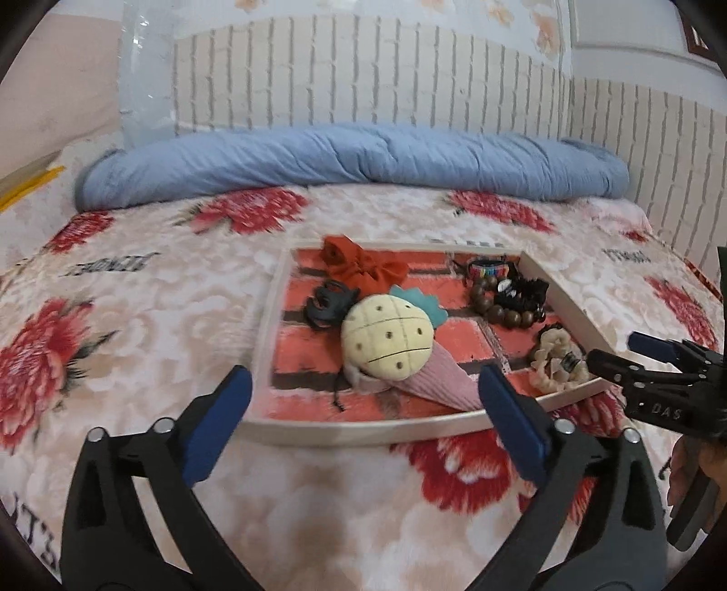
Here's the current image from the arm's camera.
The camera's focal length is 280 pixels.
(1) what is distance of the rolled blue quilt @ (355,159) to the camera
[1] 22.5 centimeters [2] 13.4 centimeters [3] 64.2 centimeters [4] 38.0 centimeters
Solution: [3] 64.2 centimeters
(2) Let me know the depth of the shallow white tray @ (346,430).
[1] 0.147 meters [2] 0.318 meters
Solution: [1] 0.147 meters
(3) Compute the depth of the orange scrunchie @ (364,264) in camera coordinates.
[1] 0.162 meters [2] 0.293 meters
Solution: [2] 0.293 meters
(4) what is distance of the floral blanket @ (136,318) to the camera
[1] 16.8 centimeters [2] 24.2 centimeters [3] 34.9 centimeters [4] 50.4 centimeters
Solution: [2] 24.2 centimeters
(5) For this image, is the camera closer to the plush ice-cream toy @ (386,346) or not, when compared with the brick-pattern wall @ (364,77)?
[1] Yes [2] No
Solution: [1] Yes
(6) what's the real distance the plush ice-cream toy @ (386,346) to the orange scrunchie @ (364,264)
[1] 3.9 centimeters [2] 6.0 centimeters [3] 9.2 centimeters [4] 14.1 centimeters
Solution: [4] 14.1 centimeters
